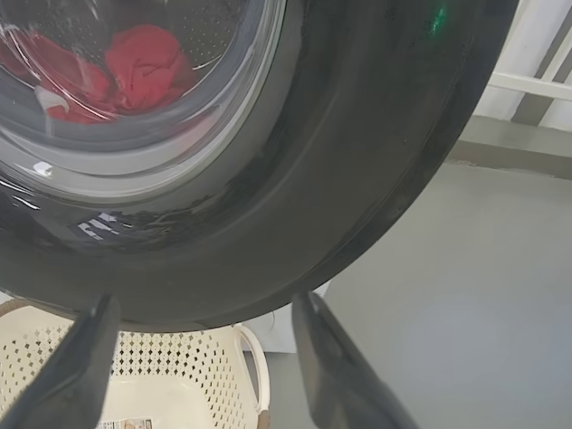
Say which is more distant from the camera: the door at (348, 145) or the clothes at (131, 72).
A) the door B) the clothes
-> B
how far the door at (348, 145) from the clothes at (131, 72)
A) 1.344 meters B) 0.288 meters C) 0.622 meters
-> B
Between the point at (213, 289) and the point at (513, 174), which is at greater depth?
A) the point at (213, 289) B) the point at (513, 174)
-> B
Is the point at (280, 393) less than 0.26 meters from the camera?
A) No B) Yes
-> A
Estimate the real-world distance between the point at (386, 281) and the point at (570, 209).
A) 0.658 meters B) 0.369 meters C) 2.098 meters D) 1.175 meters
-> A
